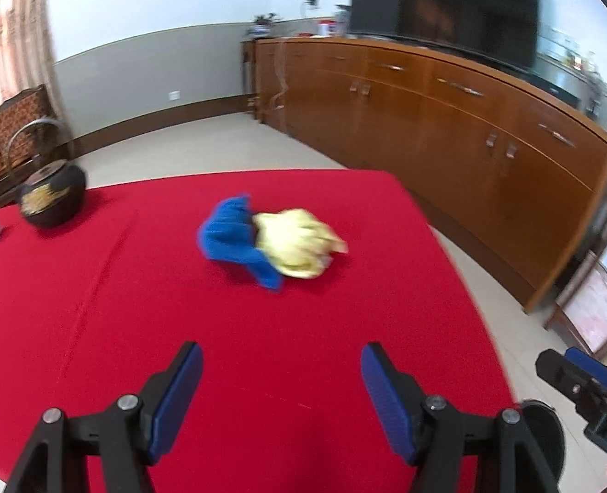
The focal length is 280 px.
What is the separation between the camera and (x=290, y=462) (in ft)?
0.484

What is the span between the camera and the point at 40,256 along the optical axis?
0.926ft

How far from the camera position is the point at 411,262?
310 millimetres

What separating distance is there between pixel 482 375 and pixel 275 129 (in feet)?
7.329

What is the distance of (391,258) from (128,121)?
2687 mm

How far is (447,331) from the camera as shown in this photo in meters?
0.237

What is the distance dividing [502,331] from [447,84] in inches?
36.91

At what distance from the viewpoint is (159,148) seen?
186.7 cm

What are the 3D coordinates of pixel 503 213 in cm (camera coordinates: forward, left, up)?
(86.6, -76.3, 14.5)

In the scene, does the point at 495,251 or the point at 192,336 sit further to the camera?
the point at 495,251

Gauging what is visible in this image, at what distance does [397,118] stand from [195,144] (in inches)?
56.80

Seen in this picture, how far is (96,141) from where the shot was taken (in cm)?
193.6

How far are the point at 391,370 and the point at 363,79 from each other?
4.775ft

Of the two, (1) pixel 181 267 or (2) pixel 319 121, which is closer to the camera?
(1) pixel 181 267

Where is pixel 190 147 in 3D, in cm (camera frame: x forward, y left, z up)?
(185.1, 81.3, 74.8)

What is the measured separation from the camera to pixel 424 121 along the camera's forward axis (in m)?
1.037

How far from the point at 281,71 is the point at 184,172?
3.301 ft

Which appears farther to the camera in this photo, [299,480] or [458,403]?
[458,403]

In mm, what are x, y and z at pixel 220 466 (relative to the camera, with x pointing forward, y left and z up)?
(140, 54, -148)

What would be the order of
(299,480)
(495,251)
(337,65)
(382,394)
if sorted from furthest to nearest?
1. (337,65)
2. (495,251)
3. (299,480)
4. (382,394)

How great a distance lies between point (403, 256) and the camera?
0.316 metres

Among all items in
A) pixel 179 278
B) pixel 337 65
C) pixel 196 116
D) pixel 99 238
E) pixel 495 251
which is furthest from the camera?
pixel 196 116

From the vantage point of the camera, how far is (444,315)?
251 mm
